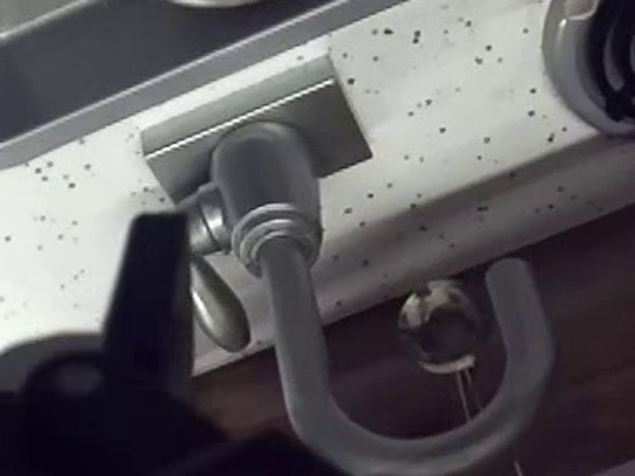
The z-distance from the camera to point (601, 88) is 0.545 m.
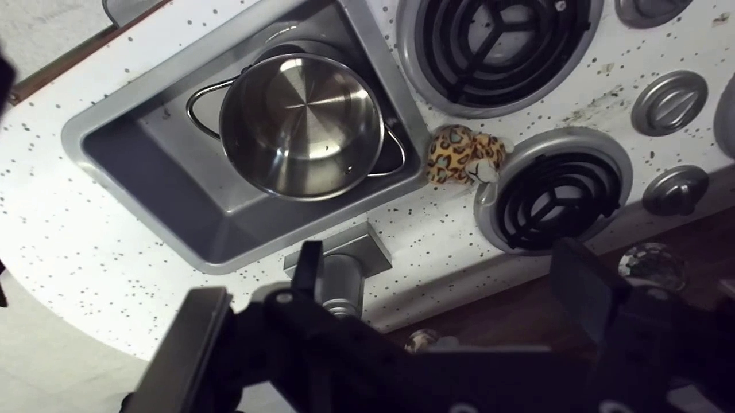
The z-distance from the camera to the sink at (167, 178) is 0.400 m.
